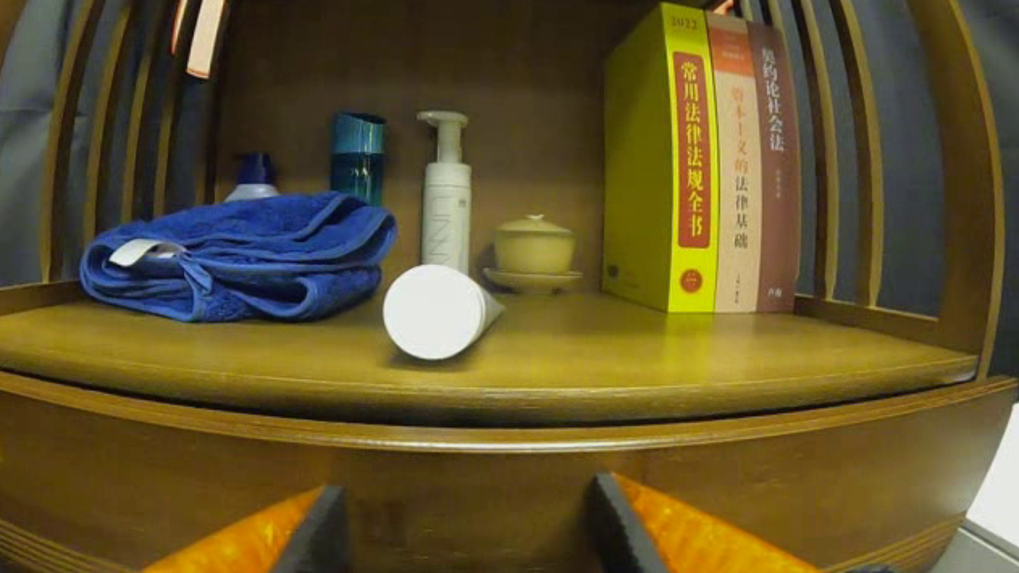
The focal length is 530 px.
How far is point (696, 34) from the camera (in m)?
0.36
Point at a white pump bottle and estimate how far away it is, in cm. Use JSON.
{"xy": [443, 220], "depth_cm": 48.0}
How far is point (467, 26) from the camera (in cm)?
50.0
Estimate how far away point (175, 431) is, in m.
0.15
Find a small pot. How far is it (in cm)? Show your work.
Pixel: (536, 244)
Edges: (493, 244), (575, 244)
Apparent span = 575 - 493 = 82 px
Actual span: about 7.4 cm
Depth = focal length * actual span / apparent span = 530 * 7.4 / 82 = 47.8 cm
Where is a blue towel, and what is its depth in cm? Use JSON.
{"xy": [264, 255], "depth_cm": 28.4}
